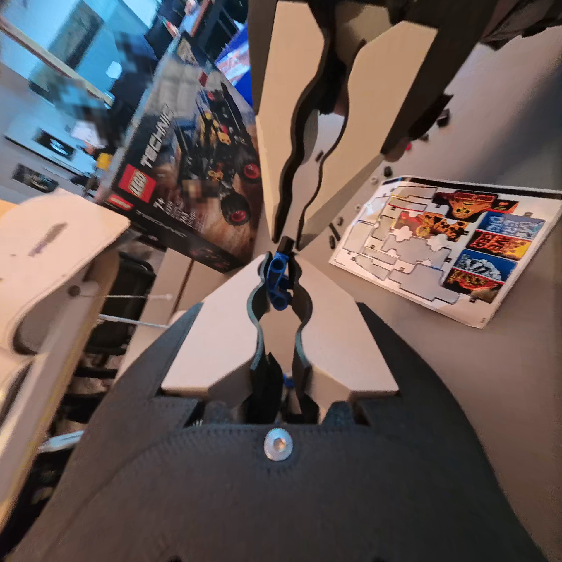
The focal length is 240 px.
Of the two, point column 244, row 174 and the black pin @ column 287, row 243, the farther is point column 244, row 174.
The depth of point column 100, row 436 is 5.4 centimetres.
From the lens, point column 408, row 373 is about 6.8 centimetres away.
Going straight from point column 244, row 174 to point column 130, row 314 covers 125.7 centimetres.
